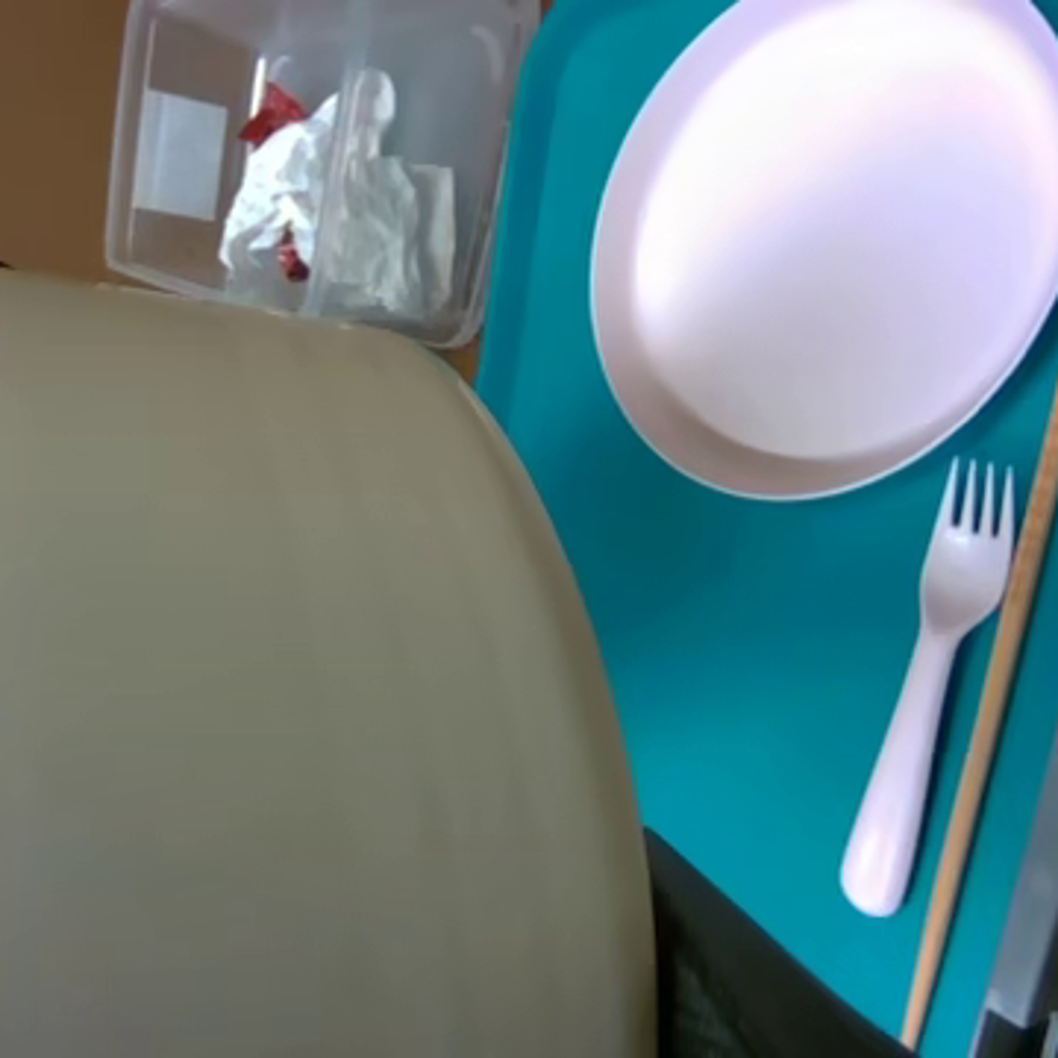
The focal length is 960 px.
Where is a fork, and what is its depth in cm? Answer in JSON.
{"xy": [974, 539], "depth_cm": 29.9}
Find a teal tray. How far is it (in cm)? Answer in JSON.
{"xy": [750, 598], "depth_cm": 37.1}
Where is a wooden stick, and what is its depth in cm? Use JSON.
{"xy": [1044, 495], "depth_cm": 28.3}
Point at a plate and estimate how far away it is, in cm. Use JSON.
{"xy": [847, 186], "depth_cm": 33.3}
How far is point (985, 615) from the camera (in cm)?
29.9
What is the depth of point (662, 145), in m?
0.39
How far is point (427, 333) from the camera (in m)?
0.52
